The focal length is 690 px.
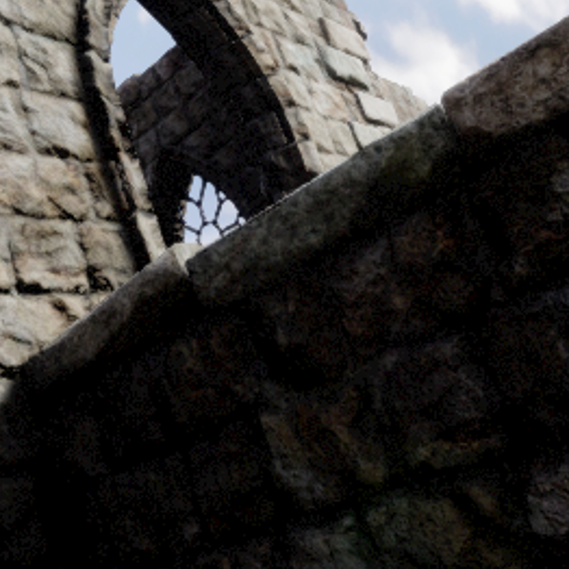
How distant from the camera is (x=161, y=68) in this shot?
9551 millimetres

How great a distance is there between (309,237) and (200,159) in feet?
22.5

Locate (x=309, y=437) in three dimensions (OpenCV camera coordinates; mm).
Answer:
(106, 538, 2517)

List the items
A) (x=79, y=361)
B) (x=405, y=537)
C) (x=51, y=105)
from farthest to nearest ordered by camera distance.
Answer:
1. (x=51, y=105)
2. (x=79, y=361)
3. (x=405, y=537)

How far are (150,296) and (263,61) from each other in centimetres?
375

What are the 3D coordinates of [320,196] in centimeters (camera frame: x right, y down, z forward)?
(14, -31, 239)

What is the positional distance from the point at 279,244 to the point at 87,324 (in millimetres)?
1128

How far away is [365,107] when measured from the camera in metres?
7.23

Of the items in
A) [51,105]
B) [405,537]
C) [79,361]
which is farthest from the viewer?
[51,105]

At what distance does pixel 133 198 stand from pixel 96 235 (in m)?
0.33

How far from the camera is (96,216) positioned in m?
4.26

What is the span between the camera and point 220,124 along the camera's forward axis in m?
8.92

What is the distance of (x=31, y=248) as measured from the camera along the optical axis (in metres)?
3.88

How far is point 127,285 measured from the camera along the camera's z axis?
3.06m

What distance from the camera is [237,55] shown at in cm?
606

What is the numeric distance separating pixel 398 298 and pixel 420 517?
0.71 meters

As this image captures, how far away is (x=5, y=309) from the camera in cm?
366

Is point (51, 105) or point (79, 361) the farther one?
point (51, 105)

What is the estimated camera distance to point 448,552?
7.14ft

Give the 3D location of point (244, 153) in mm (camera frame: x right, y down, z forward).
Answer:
(-433, -1627, 8682)

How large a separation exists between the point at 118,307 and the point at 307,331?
0.97 meters
